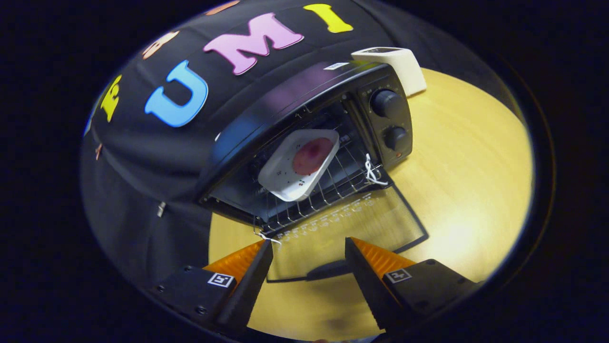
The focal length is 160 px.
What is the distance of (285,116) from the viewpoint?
13.4 centimetres

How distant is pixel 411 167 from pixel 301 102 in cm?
22.3

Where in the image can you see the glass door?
[352,226]

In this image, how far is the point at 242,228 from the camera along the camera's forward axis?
38.9 cm

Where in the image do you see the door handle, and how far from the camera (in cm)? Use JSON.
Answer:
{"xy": [328, 270], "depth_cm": 21.8}

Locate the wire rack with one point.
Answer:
(328,186)

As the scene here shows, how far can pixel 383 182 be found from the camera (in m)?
0.207

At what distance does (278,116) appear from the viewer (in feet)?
0.468

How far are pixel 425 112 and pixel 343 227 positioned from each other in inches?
13.91

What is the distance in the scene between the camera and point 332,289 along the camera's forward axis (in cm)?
19.2

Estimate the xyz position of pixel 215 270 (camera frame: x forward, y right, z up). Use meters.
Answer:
(0.074, -0.064, -0.073)

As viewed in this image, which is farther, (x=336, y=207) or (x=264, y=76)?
(x=264, y=76)

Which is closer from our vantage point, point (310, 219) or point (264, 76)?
point (310, 219)

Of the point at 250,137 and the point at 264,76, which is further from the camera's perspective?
the point at 264,76

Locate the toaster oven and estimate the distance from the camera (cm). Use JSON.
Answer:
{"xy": [304, 138], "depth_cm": 29.2}

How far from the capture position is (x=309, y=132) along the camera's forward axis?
0.957ft

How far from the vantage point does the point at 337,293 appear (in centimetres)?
18.5

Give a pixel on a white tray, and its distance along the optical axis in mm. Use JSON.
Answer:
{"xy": [299, 164], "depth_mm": 265}

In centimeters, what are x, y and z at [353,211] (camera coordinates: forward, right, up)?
(25.6, 7.7, -6.6)

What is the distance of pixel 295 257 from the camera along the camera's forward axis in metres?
0.265

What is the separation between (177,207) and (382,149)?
900 mm

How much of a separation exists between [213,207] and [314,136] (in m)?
0.223

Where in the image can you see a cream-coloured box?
[397,66]
